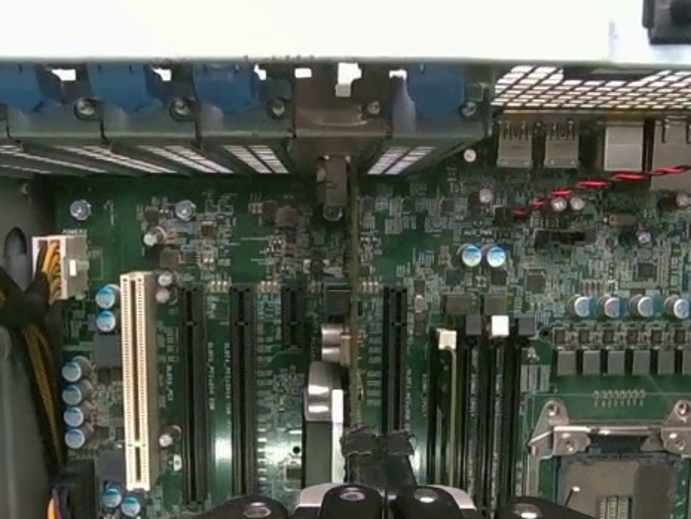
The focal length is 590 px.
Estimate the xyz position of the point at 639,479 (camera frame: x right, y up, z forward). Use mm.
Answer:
(125, -94, 245)

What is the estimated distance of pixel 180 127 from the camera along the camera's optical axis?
12.6 centimetres

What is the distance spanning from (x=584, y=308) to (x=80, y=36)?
0.210m

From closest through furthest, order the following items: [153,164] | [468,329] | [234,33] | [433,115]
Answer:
[234,33] → [433,115] → [153,164] → [468,329]

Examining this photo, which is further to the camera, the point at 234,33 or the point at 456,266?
the point at 456,266

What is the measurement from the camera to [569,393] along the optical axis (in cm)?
24.3

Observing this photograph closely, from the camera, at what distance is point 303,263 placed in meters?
0.237

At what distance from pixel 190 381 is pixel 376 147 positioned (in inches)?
5.48

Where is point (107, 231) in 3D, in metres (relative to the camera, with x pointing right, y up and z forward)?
(-0.095, 0.011, 0.234)

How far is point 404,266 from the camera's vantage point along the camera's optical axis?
0.782 ft

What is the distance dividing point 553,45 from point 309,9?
36 millimetres

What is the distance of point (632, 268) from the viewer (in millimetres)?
241

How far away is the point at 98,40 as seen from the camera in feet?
0.274

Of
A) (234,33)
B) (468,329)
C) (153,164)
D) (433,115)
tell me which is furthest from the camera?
(468,329)

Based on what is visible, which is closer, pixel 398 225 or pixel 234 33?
pixel 234 33

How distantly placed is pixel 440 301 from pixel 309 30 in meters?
0.169

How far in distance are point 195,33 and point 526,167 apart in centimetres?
16.5

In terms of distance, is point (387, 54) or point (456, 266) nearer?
point (387, 54)

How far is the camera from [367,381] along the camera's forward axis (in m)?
0.239

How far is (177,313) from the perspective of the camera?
0.774 feet

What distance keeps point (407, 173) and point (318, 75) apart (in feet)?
0.346

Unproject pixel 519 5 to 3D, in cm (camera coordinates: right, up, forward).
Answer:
(2.5, 3.7, 8.5)

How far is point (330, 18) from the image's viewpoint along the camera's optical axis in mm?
84
